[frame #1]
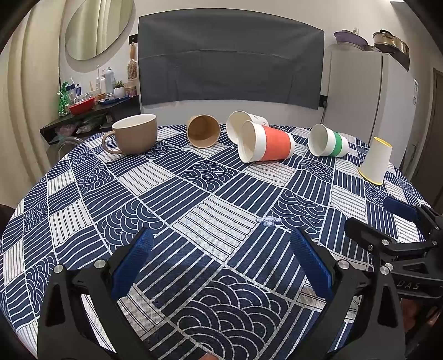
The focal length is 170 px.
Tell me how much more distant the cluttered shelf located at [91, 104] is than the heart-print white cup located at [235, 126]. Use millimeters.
280 millimeters.

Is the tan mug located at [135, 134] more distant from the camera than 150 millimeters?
Yes.

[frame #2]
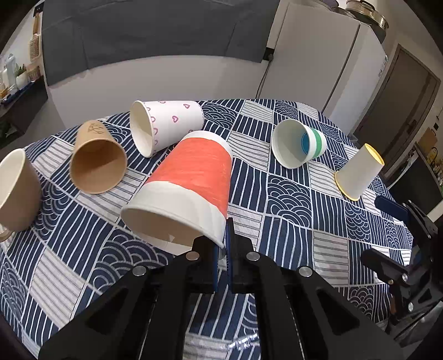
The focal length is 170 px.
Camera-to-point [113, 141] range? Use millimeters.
144 millimeters.

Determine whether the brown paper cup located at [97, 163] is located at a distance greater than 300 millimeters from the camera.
No.

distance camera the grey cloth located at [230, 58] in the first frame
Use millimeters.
777 millimeters.

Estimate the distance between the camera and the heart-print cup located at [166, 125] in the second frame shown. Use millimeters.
182 millimeters.

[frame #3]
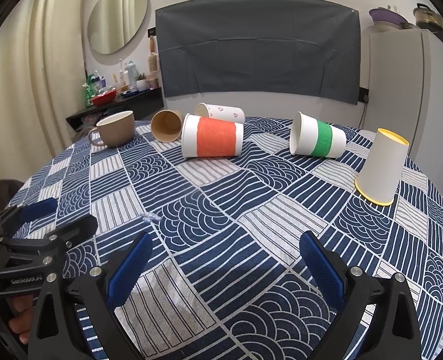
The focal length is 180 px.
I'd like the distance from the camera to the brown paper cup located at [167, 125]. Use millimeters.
386 millimeters.

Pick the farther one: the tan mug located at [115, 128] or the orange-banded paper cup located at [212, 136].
The tan mug.

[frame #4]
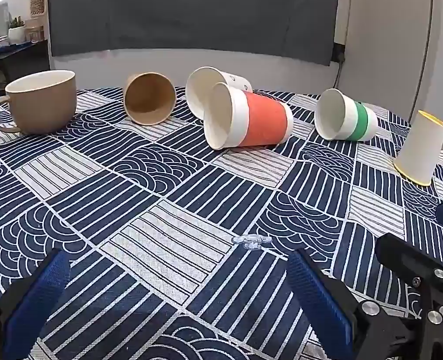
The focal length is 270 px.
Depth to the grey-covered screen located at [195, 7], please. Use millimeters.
822 millimeters.

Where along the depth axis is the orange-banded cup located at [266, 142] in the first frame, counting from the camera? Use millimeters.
263 millimeters.

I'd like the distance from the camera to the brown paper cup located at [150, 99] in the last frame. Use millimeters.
349 millimeters.

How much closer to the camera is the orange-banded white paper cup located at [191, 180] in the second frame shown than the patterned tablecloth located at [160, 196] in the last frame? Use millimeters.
127 millimeters.

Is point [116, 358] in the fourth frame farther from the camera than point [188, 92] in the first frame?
No.

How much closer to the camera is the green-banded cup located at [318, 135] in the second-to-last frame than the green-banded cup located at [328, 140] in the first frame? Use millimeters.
50 millimeters.

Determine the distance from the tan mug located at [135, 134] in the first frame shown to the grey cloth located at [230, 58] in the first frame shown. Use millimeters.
801 millimeters.

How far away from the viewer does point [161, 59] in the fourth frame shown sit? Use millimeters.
914 millimeters.

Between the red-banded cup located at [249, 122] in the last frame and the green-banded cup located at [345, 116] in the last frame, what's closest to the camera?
The red-banded cup.

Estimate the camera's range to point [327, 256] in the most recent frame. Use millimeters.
192 millimeters.

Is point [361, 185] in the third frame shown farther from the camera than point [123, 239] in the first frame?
Yes.

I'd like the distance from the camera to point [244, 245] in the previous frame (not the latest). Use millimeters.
160 millimeters.

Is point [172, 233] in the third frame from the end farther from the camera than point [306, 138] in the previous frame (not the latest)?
No.

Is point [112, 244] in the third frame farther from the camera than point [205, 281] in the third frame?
Yes.

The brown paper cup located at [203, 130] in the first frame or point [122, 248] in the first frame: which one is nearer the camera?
Point [122, 248] in the first frame.

